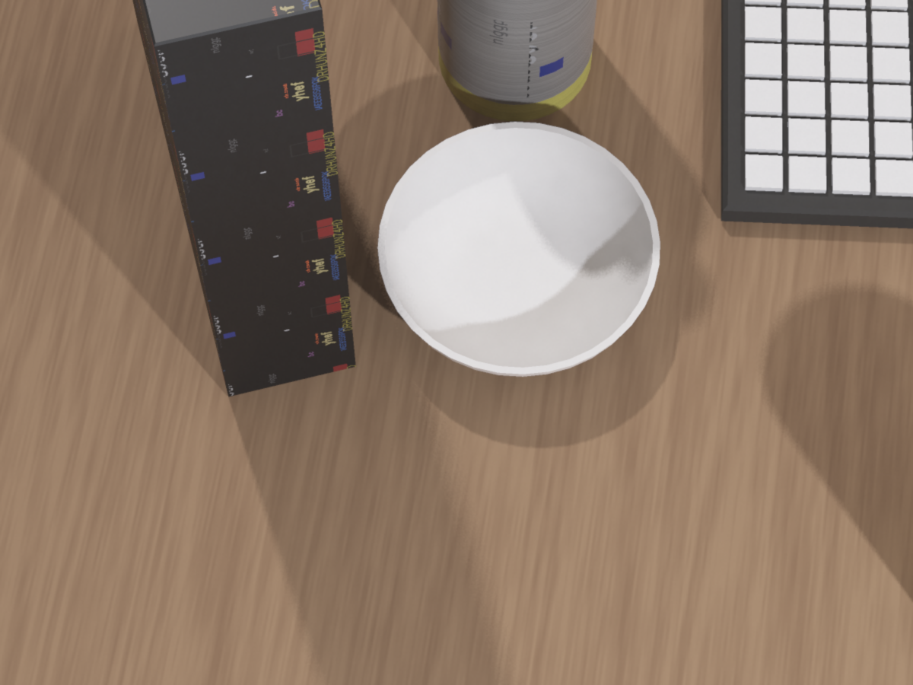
Are the camera and the bowl near <519, 248> more than 570 millimetres apart? Return a boolean. True
What distance separates pixel <273, 136> from the camera? About 892 millimetres.
How far do you reckon the bowl near <519, 248> is from pixel <668, 197>? About 72 millimetres.
Could you estimate how far pixel <184, 379> is from the camera? About 1084 millimetres.
Along the viewing direction, how far away is pixel <668, 197>? About 1120 millimetres.
Please estimate how far pixel <875, 670> lies from pixel <273, 136>. About 341 millimetres.
Can you tell if pixel <872, 117> is more than 500 millimetres away from the camera? Return a boolean. True
Find the depth of pixel <875, 670>. About 1029 millimetres.
